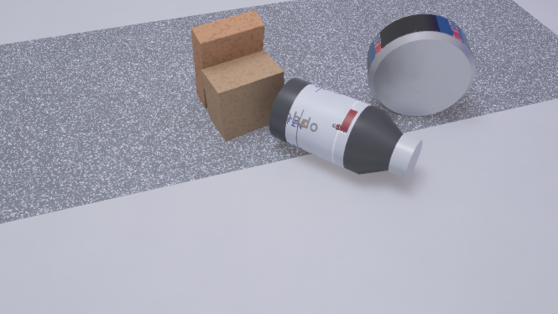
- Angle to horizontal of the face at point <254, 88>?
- 90 deg.
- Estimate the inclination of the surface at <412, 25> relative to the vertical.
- 73 deg.
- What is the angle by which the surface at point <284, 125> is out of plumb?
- 15 deg.
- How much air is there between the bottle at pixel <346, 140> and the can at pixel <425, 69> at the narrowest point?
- 26mm.
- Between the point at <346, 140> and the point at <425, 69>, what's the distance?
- 95mm.
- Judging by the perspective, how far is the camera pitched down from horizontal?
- 46 deg.
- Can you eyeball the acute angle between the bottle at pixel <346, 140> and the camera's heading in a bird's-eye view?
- 55 deg.
